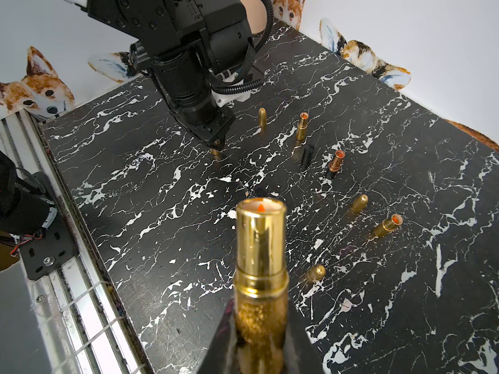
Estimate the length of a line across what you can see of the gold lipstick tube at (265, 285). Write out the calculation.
True size ≈ 1.8 cm
Endpoints: (234, 285), (288, 285)
Apparent size = 288 - 234 = 54 px
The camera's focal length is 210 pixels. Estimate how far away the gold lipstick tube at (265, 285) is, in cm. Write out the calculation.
Depth = focal length * true size / apparent size = 210 * 1.8 / 54 = 7.0 cm
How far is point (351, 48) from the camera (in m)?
0.58
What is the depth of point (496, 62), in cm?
39.3
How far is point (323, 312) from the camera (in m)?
0.31
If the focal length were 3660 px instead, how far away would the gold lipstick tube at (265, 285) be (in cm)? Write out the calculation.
Depth = focal length * true size / apparent size = 3660 * 1.8 / 54 = 122.0 cm
